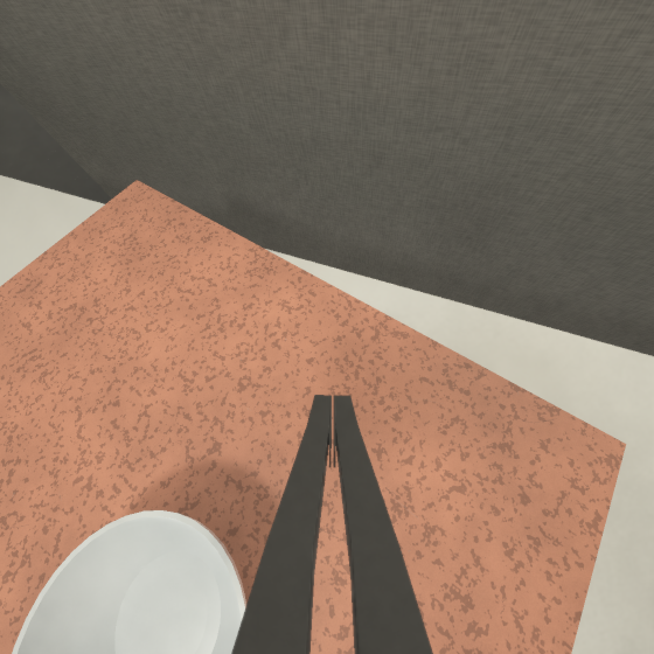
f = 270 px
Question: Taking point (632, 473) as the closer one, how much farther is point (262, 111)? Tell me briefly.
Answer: Around 21.7 centimeters, I think.

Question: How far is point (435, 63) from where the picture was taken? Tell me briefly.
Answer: Around 27.9 centimeters.

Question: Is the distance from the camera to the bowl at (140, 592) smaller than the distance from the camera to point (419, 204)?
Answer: yes

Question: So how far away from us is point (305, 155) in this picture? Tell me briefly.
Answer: Somewhere near 43.1 centimeters.

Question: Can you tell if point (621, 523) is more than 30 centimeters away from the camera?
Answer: no

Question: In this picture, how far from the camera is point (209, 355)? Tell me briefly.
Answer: Approximately 23.5 centimeters.

